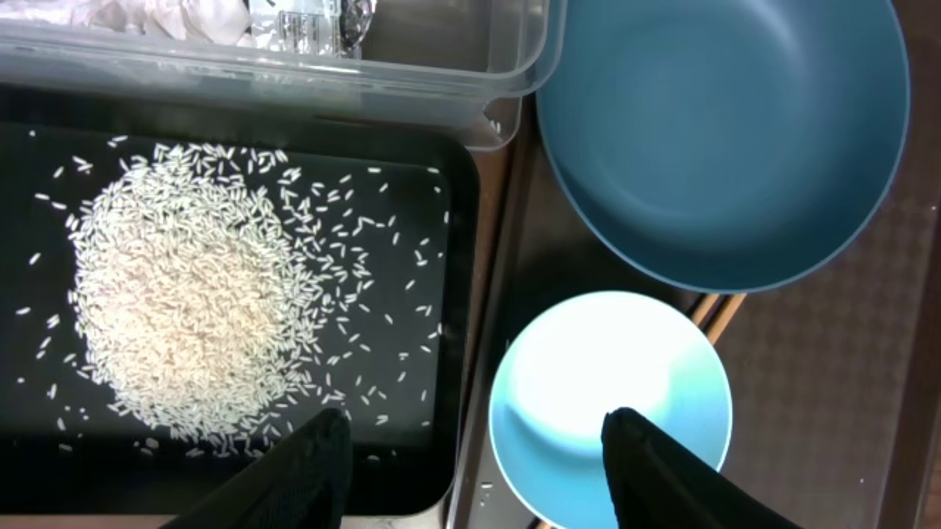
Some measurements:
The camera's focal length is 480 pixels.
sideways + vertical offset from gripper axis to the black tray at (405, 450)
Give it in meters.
0.039 m to the left; 0.142 m down
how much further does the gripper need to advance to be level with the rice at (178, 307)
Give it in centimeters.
Roughly 14.1 cm
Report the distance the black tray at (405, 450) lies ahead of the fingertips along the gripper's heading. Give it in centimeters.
Roughly 12.7 cm
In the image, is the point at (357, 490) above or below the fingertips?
Below
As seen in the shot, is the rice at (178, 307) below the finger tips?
No
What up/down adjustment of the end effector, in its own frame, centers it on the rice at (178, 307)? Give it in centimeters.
5.6 cm down
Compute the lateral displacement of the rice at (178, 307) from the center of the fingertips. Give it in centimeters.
15.4 cm to the left
